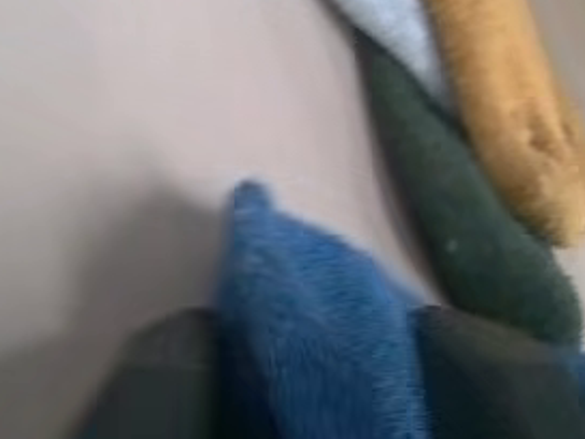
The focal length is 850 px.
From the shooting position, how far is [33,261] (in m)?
0.091

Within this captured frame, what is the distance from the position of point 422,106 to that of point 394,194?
0.023 metres

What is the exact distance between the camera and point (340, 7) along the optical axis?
0.184 m

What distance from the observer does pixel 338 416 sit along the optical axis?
8.3 centimetres

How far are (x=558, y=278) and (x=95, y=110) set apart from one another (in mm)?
121

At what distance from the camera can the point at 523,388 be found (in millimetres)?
75

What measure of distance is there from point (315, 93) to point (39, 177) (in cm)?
7.8

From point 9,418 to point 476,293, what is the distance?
0.121m

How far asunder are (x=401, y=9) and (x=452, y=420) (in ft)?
0.426

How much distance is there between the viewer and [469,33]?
19.8 centimetres

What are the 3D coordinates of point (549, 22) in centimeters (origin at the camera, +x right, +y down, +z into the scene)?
(10.7, -8.2, 36.8)

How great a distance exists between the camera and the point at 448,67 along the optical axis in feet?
0.631

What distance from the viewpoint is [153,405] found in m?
0.069

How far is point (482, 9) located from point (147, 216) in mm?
129

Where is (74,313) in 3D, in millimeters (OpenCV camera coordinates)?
(-25, 11, 93)

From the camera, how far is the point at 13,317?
8.6 centimetres

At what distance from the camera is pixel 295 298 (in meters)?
0.088

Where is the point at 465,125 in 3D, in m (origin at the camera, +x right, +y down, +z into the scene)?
(0.038, -0.020, 0.192)
